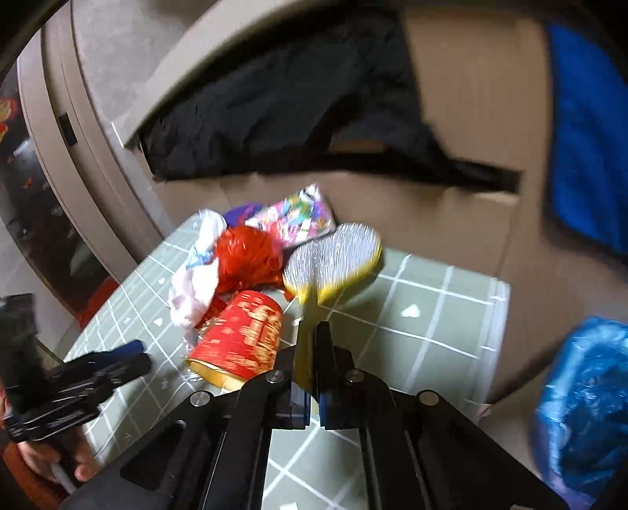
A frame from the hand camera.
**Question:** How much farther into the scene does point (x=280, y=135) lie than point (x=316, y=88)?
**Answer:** 0.060 meters

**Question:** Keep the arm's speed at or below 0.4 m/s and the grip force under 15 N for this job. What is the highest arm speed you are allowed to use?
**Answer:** 0.4 m/s

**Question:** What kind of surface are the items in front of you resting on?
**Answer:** They are resting on a grey-green surface with a grid of white lines.

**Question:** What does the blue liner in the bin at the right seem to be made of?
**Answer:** Thin, shiny plastic

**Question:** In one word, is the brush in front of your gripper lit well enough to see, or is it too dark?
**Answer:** Visible

